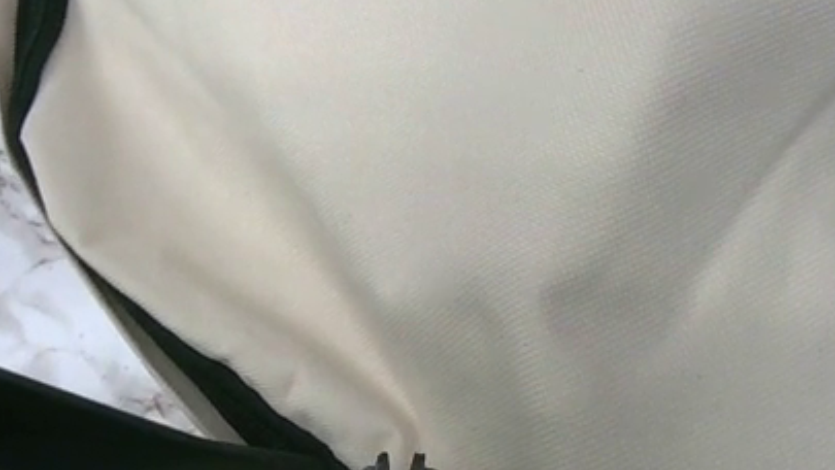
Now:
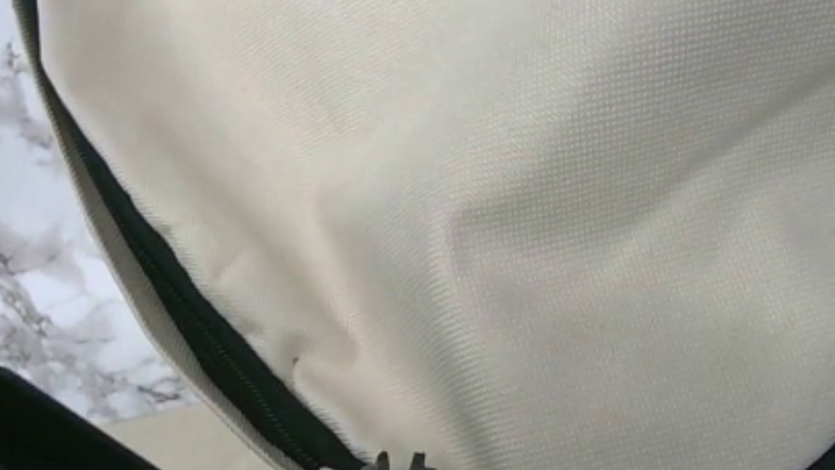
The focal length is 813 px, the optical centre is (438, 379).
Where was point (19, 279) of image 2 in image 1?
out of view
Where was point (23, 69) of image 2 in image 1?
out of view
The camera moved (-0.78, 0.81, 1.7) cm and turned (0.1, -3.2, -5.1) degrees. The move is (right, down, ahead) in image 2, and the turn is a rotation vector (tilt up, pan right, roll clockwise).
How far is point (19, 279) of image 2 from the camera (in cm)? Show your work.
Match in image 1: out of view, so can't triangulate
Depth: about 45.6 cm
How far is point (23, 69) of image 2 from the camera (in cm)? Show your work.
Match in image 1: out of view, so can't triangulate
Depth: about 45.6 cm
